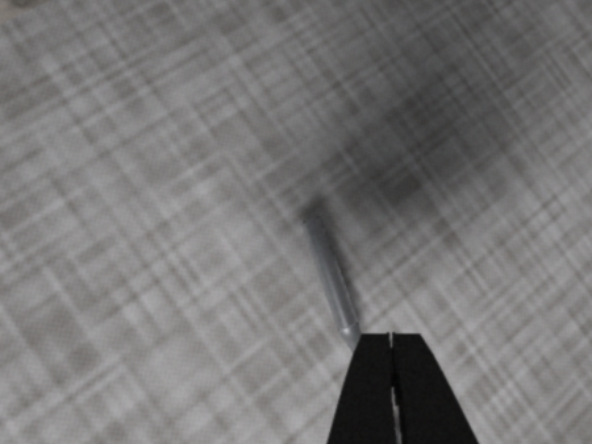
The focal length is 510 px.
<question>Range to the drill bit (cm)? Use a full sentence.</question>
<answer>The depth of the drill bit is 17.5 centimeters.</answer>
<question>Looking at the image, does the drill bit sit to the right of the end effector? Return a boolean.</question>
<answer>false</answer>
